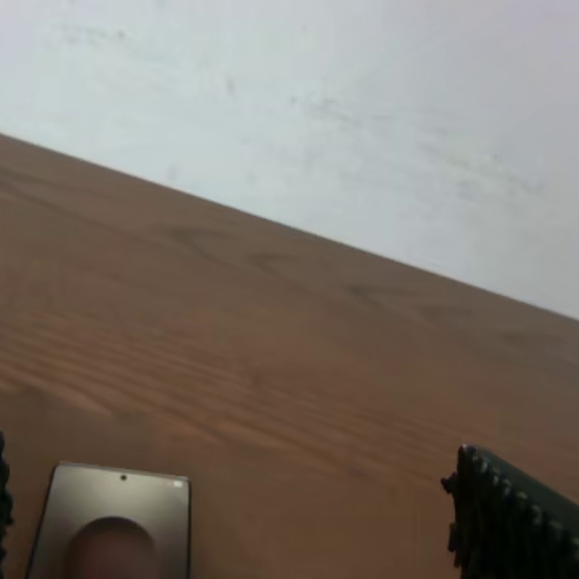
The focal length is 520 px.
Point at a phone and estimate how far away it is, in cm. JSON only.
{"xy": [113, 533], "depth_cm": 26.2}
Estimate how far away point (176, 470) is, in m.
0.31
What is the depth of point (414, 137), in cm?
57.5
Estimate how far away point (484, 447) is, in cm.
42.3
